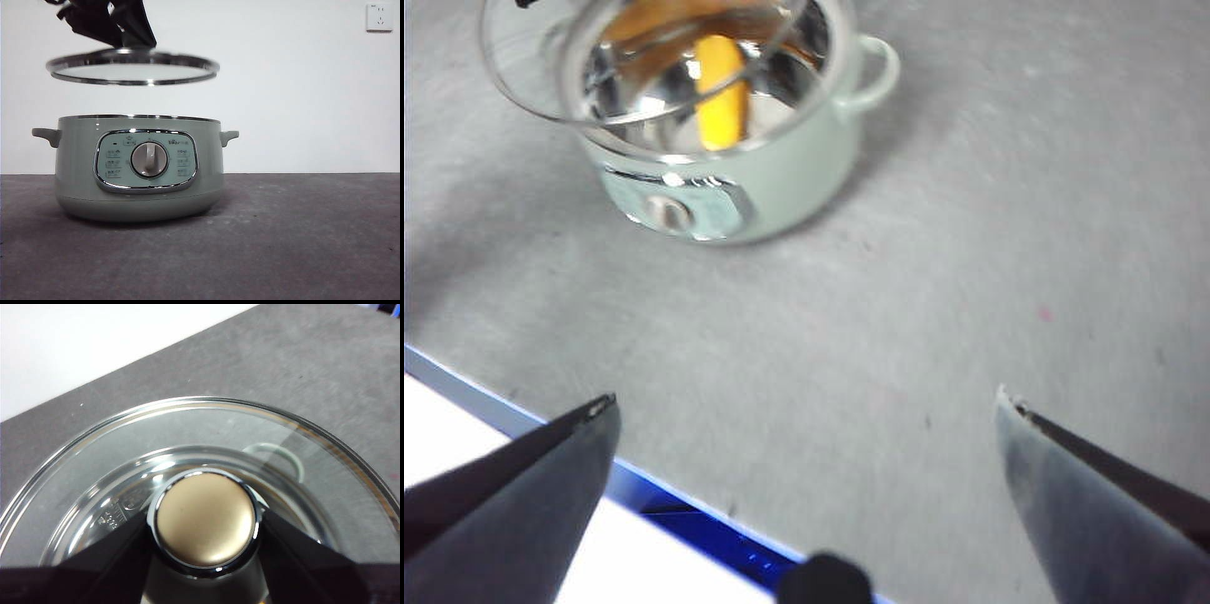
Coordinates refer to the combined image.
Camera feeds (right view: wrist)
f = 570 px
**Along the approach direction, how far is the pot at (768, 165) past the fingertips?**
~12.5 in

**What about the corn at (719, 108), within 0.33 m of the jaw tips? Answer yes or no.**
no

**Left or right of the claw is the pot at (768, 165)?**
left

